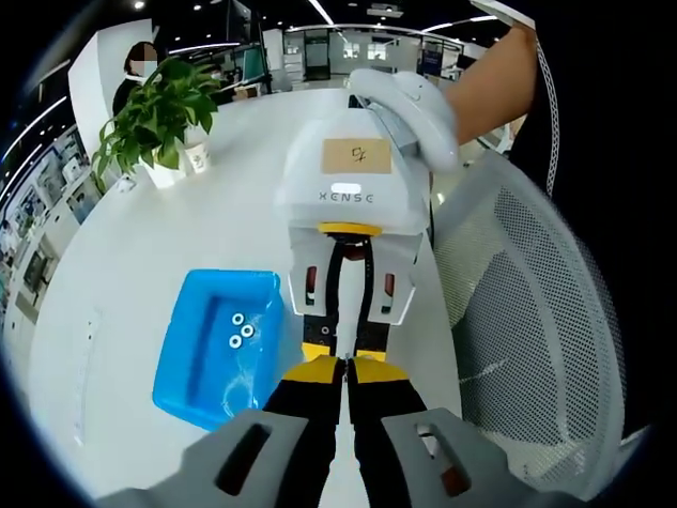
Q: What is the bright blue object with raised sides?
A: An open plastic tray
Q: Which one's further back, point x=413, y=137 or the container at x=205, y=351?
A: The container at x=205, y=351
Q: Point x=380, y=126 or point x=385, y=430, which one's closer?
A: Point x=385, y=430
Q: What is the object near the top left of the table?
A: It is a green leafy plant in a white pot.
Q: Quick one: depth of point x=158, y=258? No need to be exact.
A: Roughly 31 cm
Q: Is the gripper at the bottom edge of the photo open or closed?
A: The gripper looks closed, with its two fingertips together.
